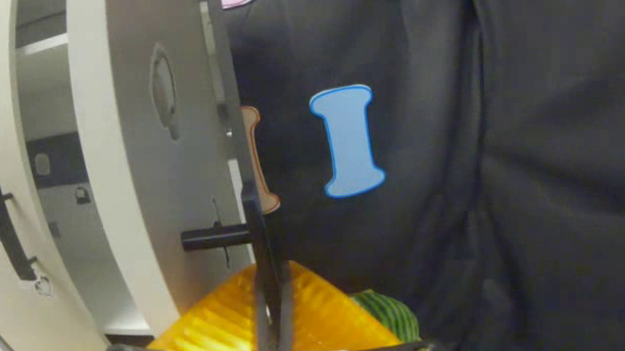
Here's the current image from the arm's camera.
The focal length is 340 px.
Estimate depth: the spot at pixel (533, 23). Tell me briefly.
Answer: The distance from the camera to the spot at pixel (533, 23) is 50.9 centimeters.
Estimate depth: the spot at pixel (519, 121). Tell me briefly.
Answer: The distance from the camera to the spot at pixel (519, 121) is 60.5 centimeters.
Estimate depth: the spot at pixel (11, 44). Tell me briefly.
Answer: The distance from the camera to the spot at pixel (11, 44) is 20.9 centimeters.
Estimate depth: the spot at pixel (0, 120). Tell me briefly.
Answer: The distance from the camera to the spot at pixel (0, 120) is 22.0 centimeters.
Estimate depth: the spot at pixel (389, 8). Tell me briefly.
Answer: The distance from the camera to the spot at pixel (389, 8) is 63.2 centimeters.
Estimate depth: the spot at pixel (293, 187). Tell me briefly.
Answer: The distance from the camera to the spot at pixel (293, 187) is 73.3 centimeters.
